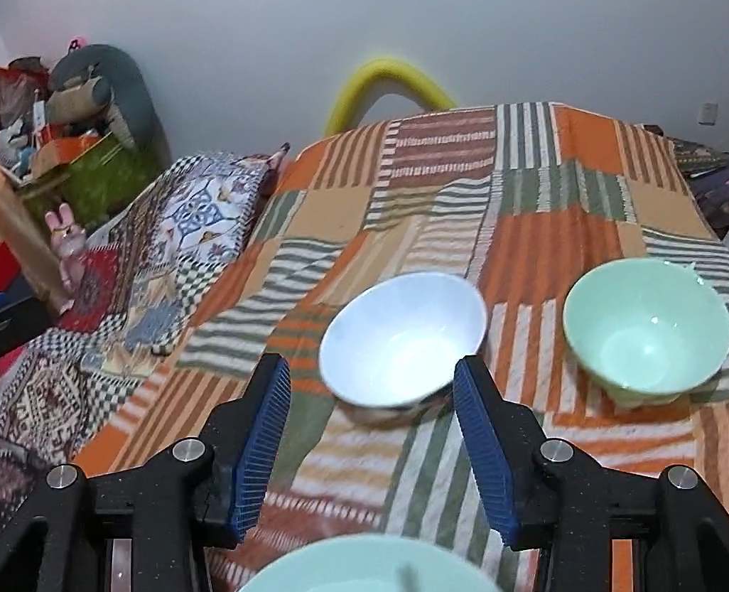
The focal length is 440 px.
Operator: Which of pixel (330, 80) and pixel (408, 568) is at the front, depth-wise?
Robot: pixel (408, 568)
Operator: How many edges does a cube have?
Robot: 12 edges
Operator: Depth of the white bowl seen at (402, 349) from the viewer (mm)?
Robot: 401mm
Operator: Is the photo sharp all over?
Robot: No, it's somewhat soft and grainy, especially in the background.
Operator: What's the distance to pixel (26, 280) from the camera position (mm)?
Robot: 889mm
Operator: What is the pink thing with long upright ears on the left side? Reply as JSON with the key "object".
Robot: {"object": "toy rabbit"}
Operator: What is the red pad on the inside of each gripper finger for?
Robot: The pads are blue, not red; they look made for gripping.
